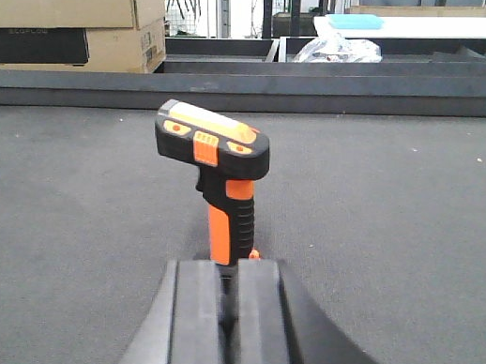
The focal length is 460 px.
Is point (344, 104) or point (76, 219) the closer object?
point (76, 219)

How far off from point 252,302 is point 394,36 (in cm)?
204.0

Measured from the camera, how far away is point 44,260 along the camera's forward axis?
51.5cm

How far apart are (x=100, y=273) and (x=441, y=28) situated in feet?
6.706

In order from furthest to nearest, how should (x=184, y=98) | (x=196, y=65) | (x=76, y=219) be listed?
(x=196, y=65) → (x=184, y=98) → (x=76, y=219)

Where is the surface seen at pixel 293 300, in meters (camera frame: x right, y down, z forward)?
(0.011, 0.025, 0.100)

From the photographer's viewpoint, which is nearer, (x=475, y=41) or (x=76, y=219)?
(x=76, y=219)

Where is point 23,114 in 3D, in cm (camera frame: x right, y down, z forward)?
(-45.2, -13.8, 94.5)

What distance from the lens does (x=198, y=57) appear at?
5.633 feet

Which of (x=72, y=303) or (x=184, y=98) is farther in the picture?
(x=184, y=98)

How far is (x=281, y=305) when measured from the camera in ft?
0.323

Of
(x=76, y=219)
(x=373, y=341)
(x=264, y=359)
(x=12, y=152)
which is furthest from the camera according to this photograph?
(x=12, y=152)

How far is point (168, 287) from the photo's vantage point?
0.333ft

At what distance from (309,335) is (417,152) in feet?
2.412

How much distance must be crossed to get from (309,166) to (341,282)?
27.4cm

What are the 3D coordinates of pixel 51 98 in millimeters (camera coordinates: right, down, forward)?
(-410, -180, 985)

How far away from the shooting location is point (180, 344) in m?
0.086

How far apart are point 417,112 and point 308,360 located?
0.920m

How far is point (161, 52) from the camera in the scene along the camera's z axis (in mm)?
1158

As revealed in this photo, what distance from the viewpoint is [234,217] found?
1.416 feet

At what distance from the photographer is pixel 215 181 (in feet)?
1.368

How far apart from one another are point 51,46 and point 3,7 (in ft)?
0.370

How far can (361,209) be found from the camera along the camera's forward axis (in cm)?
61.1
